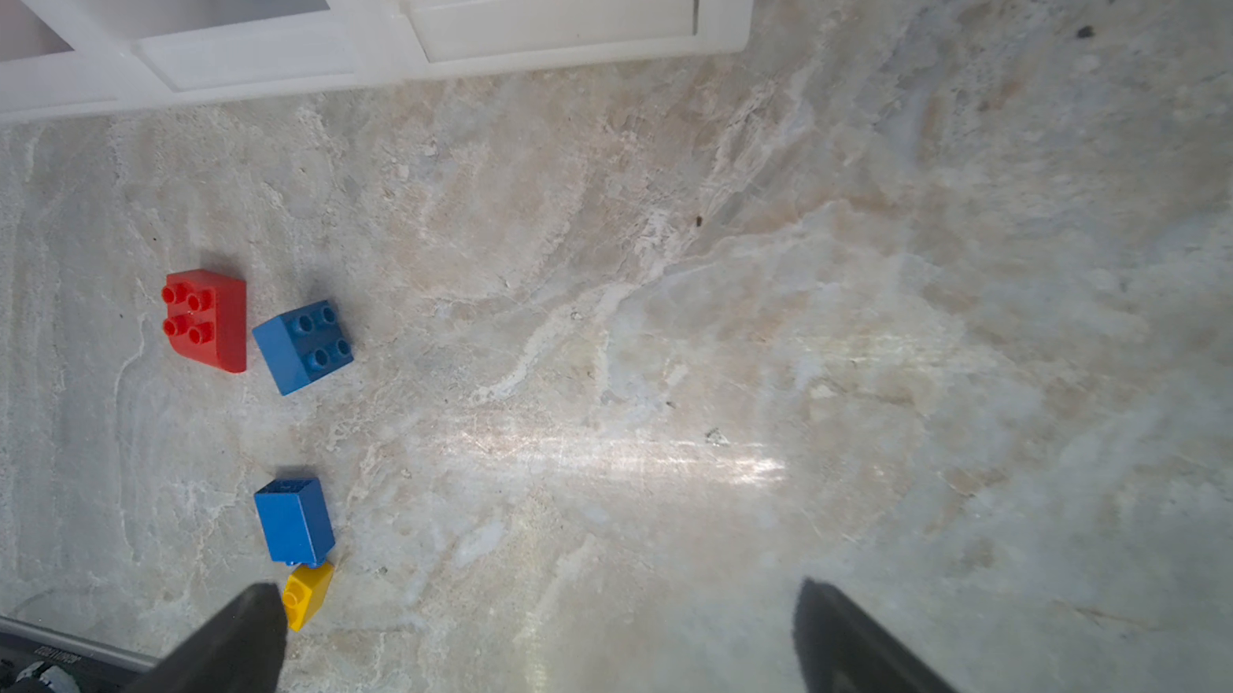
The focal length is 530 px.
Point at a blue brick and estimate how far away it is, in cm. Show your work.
Location: (304, 345)
Edges: (288, 313), (319, 378)
Apparent size = sqrt((319 - 288)**2 + (378 - 313)**2) = 72 px
Physical size ~ 3.1 cm
Distance from the camera = focal length * physical size / apparent size = 530 * 3.1 / 72 = 22.8 cm
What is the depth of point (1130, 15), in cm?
15.5
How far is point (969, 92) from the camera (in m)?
0.170
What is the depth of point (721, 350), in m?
0.211
